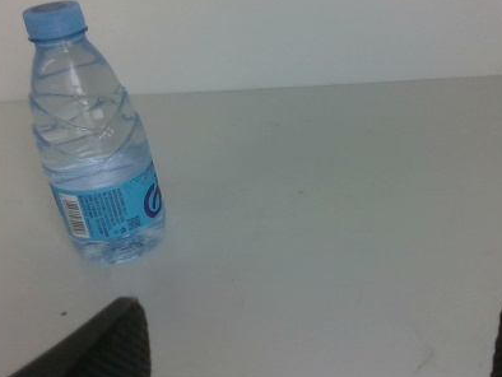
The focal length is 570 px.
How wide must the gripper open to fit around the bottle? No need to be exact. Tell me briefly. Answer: Best guess: 6 centimetres.
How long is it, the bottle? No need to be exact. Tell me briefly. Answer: 17 centimetres, roughly.
